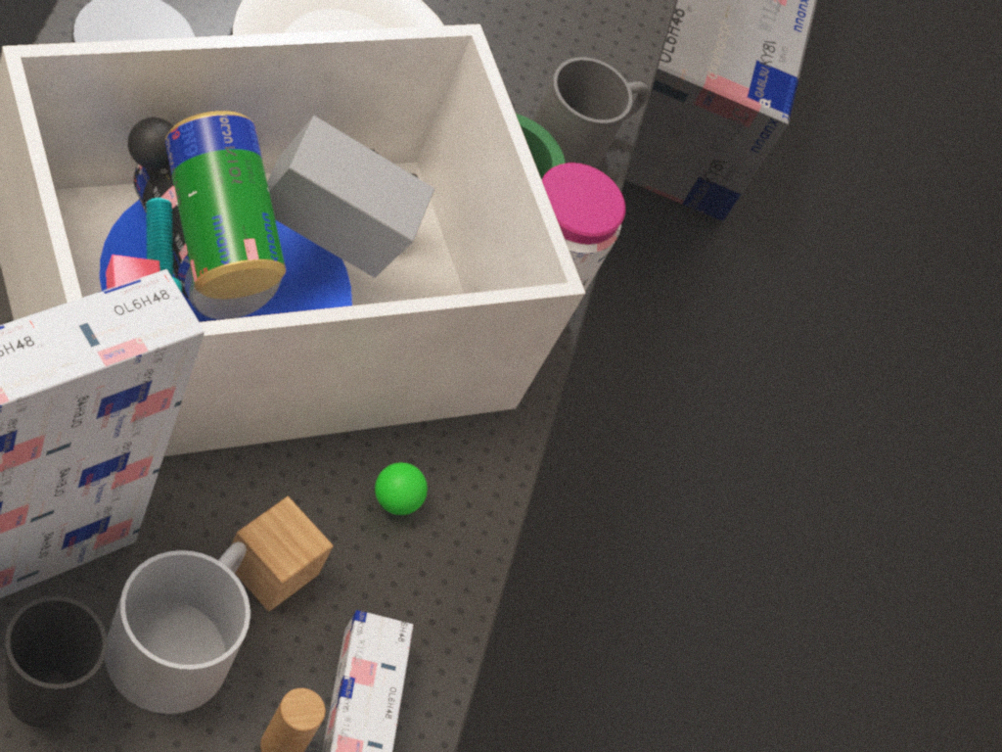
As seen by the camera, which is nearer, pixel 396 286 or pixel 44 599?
pixel 44 599

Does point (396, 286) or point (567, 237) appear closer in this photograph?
point (567, 237)

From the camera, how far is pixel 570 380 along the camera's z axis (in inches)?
95.24

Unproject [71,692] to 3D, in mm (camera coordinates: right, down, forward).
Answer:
(-280, 206, 1279)

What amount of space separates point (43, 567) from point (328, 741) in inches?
9.21

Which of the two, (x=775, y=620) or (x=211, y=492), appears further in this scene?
(x=775, y=620)

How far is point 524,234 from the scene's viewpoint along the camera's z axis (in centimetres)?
152.0

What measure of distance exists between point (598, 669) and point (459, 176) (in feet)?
2.589

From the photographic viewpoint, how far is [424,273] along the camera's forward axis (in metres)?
1.638

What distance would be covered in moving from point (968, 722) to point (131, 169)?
1.275m

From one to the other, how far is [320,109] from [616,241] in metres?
1.018

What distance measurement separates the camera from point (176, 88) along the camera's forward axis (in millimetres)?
1506

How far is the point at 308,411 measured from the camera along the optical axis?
4.881 feet

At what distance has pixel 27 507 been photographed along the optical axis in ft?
4.180

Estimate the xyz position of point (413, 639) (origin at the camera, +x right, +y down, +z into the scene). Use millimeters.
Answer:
(-65, 196, 1459)

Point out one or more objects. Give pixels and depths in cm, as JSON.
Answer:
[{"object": "can", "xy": [224, 205], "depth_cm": 138.0}, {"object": "cube", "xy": [280, 553], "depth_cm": 140.6}]

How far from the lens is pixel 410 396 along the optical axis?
151.9 cm

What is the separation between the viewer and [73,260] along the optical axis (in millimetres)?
1540
